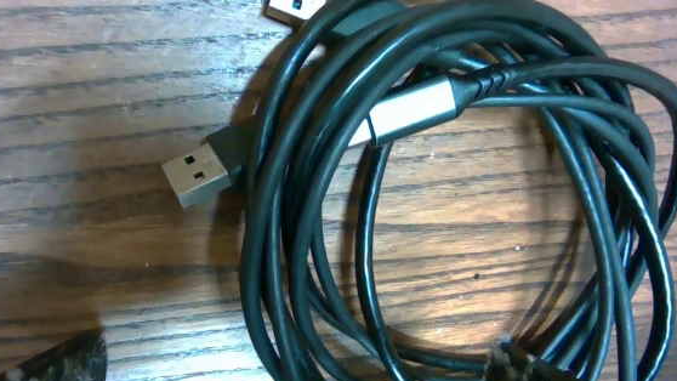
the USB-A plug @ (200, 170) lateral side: left
